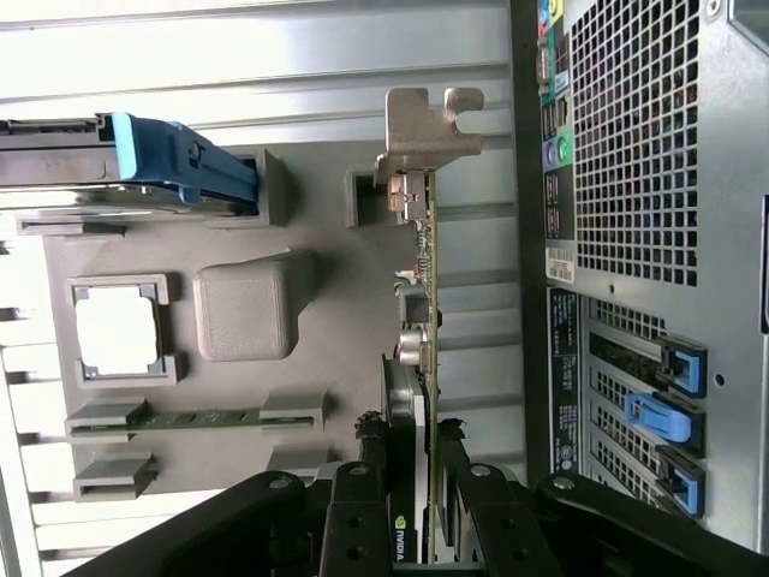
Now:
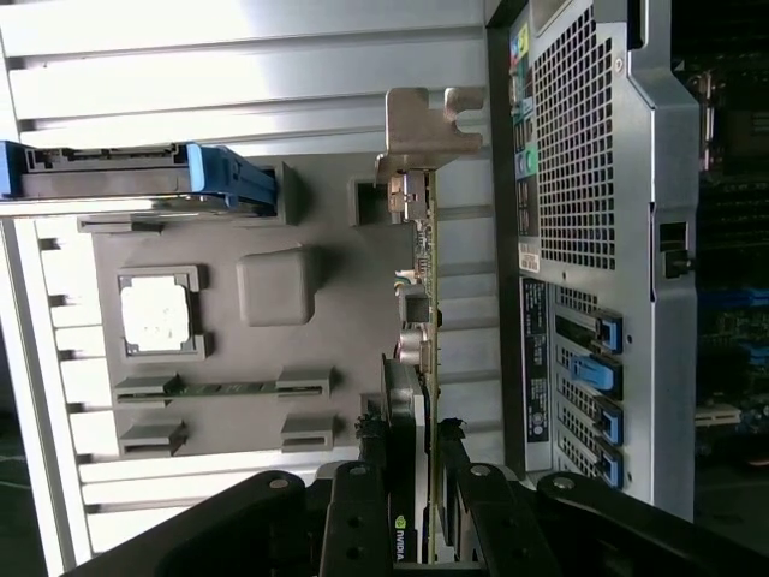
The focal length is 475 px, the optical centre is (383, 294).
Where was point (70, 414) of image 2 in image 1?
[21, 446]
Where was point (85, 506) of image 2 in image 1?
[40, 552]
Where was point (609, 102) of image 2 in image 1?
[694, 61]
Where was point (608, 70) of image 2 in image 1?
[693, 16]
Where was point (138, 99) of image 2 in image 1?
[97, 77]
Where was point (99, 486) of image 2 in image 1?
[55, 528]
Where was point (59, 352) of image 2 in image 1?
[8, 375]
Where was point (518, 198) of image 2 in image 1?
[546, 194]
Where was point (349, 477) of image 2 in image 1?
on the gripper
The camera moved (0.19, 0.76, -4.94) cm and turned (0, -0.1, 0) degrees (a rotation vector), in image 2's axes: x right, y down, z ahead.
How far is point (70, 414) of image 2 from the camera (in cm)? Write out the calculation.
In image 1: (21, 446)
Lens distortion: small
Without the rotation = (21, 446) rotated by (0, 0.1, 0) degrees = (22, 446)
Disparity in x = 22 - 70 = -48 px
Pixels from centre = 22 - 383 = -361 px
Depth = (focal length · move right - pixels from centre · move ahead) / disparity = (475 · 0.19 - (-361) · (-4.94)) / (-48) = (90.25 - 1783.34) / (-48) = -1693.09 / (-48) = 35.3 cm
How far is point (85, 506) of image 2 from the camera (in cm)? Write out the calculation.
In image 1: (40, 552)
Lens distortion: small
Without the rotation = (40, 552) rotated by (0, 0.1, 0) degrees = (41, 552)
Disparity in y = 552 - 506 = 46 px
Pixels from centre = 552 - 294 = 258 px
Depth = (focal length · move down - pixels from centre · move ahead) / disparity = (475 · 0.76 - 258 · (-4.94)) / 46 = (361 - (-1274.52)) / 46 = 1635.52 / 46 = 35.6 cm
